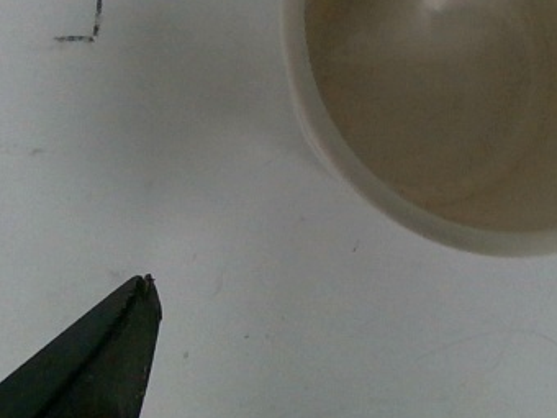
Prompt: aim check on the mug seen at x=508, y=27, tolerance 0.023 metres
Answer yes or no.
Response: no

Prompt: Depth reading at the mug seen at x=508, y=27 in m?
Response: 0.216 metres

